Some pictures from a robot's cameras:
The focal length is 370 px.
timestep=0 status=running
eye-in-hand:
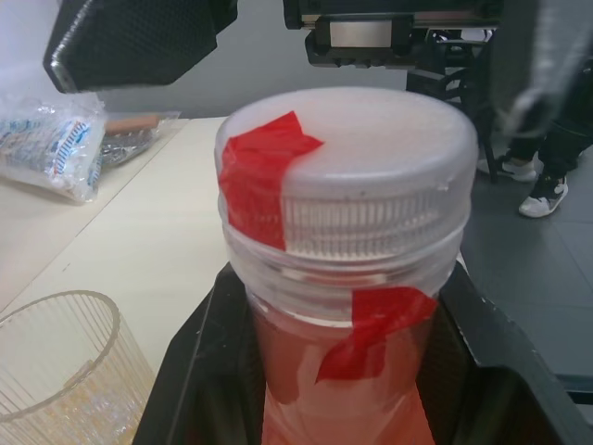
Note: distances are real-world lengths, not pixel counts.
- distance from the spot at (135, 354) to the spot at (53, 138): 39.0cm
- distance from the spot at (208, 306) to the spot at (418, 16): 8.8cm
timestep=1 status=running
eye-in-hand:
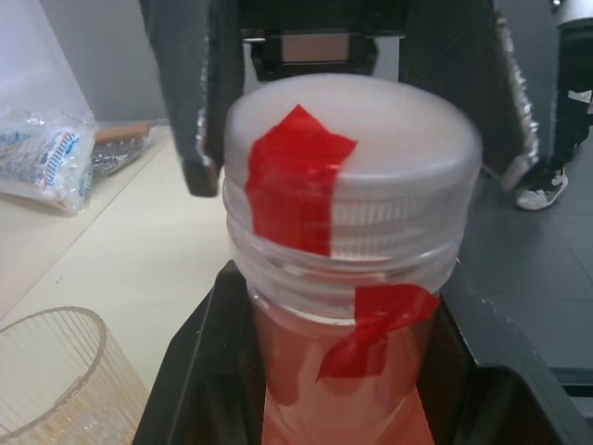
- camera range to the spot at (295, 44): 10.0cm
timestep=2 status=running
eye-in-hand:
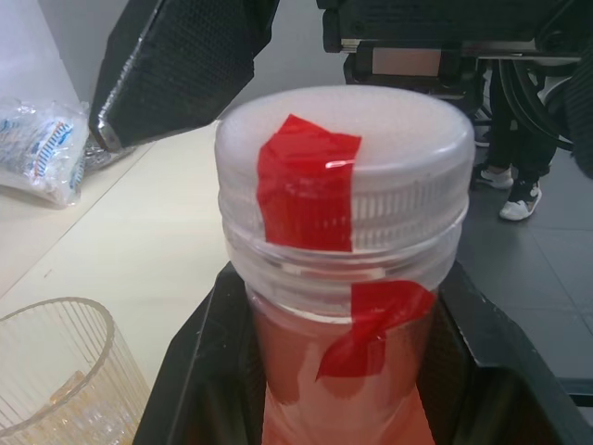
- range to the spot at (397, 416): 7.0cm
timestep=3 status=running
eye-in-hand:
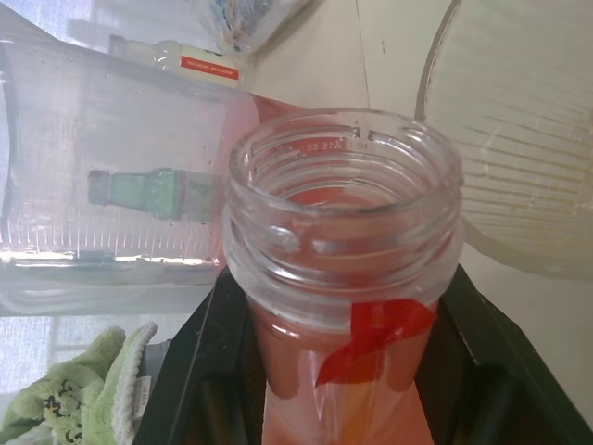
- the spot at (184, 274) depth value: 25.1cm
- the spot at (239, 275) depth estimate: 6.4cm
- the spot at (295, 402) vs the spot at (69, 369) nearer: The spot at (295, 402)
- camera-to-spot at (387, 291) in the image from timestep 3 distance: 5.9cm
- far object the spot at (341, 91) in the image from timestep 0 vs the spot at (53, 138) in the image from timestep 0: The spot at (53, 138) in the image from timestep 0
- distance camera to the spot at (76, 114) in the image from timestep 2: 45.1cm
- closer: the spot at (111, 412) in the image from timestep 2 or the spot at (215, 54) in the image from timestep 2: The spot at (215, 54) in the image from timestep 2
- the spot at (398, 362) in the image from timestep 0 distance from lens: 6.2cm
